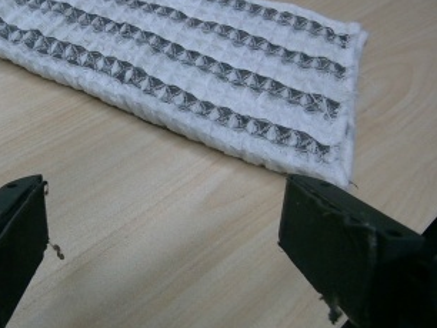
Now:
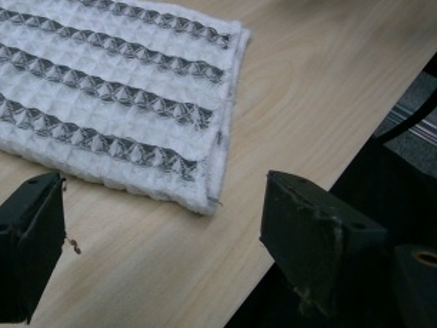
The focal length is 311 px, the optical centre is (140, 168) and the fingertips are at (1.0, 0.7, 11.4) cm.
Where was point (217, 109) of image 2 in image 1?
[344, 101]
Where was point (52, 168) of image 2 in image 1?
[193, 140]
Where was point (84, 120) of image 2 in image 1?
[219, 100]
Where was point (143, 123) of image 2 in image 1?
[274, 108]
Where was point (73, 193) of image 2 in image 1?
[211, 164]
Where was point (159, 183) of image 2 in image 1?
[298, 161]
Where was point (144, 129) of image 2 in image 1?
[276, 113]
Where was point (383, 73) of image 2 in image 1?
out of view
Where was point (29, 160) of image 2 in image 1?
[172, 130]
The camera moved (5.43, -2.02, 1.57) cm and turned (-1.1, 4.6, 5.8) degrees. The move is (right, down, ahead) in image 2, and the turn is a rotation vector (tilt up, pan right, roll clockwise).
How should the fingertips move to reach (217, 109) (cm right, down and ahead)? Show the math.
Match in image 1: (344, 101)
Lens distortion: small
Without the rotation = (344, 101) rotated by (1.1, -4.6, -5.8) degrees = (303, 80)
Shift in x = 303 − 217 = 86 px
Pixels from centre = 303 − 140 = 163 px
Depth = (focal length × move right − pixels from centre × move ahead) ÷ shift = (311 × 5.43 − 163 × 1.57) ÷ 86 = (1688.73 − 255.91) ÷ 86 = 1432.82 ÷ 86 = 16.7 cm
Right of the camera = (x − centre x) × depth ÷ focal length = (217 − 140) × 16.7 ÷ 311 = 4.1 cm
Down from the camera = (y − centre y) × depth ÷ focal length = (109 − 168) × 16.7 ÷ 311 = -3.2 cm
Offset = (right, down, depth) − fingertips = (4.1, -3.2, 16.7) − (1.0, 0.7, 11.4) = (3.1, -3.9, 5.3) cm
If I closed now, would that point be between the fingertips? no
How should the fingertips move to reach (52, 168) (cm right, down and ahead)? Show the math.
Match in image 1: (193, 140)
Lens distortion: small
Without the rotation = (193, 140) rotated by (1.1, -4.6, -5.8) degrees = (164, 130)
Shift in x = 164 − 52 = 112 px
Pixels from centre = 164 − 140 = 24 px
Depth = (focal length × move right − pixels from centre × move ahead) ÷ shift = (311 × 5.43 − 24 × 1.57) ÷ 112 = (1688.73 − 37.68) ÷ 112 = 1651.05 ÷ 112 = 14.7 cm
Right of the camera = (x − centre x) × depth ÷ focal length = (52 − 140) × 14.7 ÷ 311 = -4.2 cm
Down from the camera = (y − centre y) × depth ÷ focal length = (168 − 168) × 14.7 ÷ 311 = 0.0 cm
Offset = (right, down, depth) − fingertips = (-4.2, 0.0, 14.7) − (1.0, 0.7, 11.4) = (-5.2, -0.7, 3.3) cm
If I closed now, would that point be between the fingertips? no
